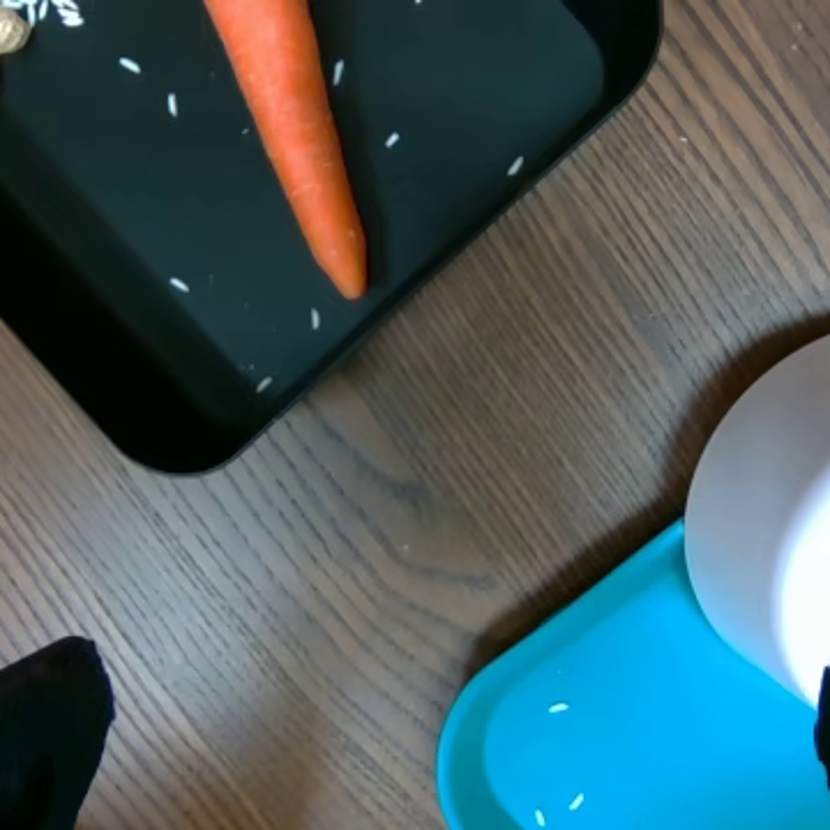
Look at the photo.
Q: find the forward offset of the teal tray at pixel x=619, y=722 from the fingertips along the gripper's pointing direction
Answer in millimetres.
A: Roughly 106 millimetres.
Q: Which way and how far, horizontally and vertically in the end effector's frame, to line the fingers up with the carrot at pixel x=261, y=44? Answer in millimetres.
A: Left 55 millimetres, up 74 millimetres.
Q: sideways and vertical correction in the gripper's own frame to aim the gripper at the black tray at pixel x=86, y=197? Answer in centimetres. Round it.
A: Left 12 centimetres, up 3 centimetres.
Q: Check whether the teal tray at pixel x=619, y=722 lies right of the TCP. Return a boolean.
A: True
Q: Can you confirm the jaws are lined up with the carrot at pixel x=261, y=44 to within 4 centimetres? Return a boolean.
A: False
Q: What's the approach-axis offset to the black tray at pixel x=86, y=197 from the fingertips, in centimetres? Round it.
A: Roughly 17 centimetres.
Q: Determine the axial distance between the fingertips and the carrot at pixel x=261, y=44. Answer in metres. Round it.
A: Roughly 0.16 metres.
